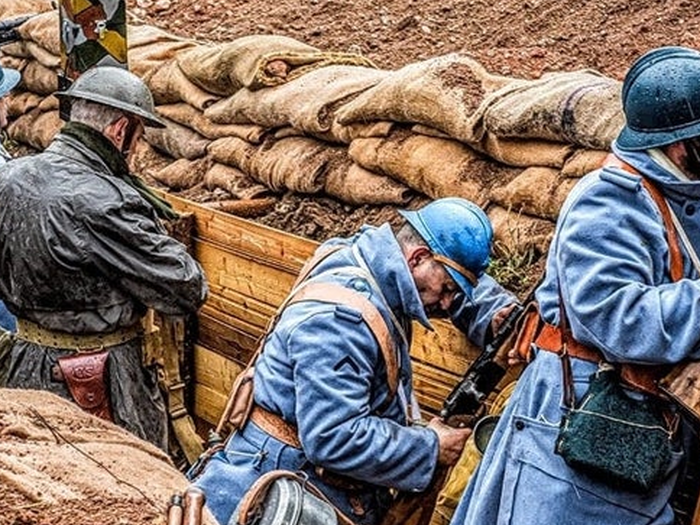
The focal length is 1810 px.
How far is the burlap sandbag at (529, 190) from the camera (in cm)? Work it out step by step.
Opposite edges: (494, 191), (559, 213)
True size ≈ 21.3 cm
Size in pixels = √((559 − 494)² + (213 − 191)²) = 69 px
Distance from the camera = focal length × true size / size in pixels = 1810 × 21.3 / 69 = 558.7 cm
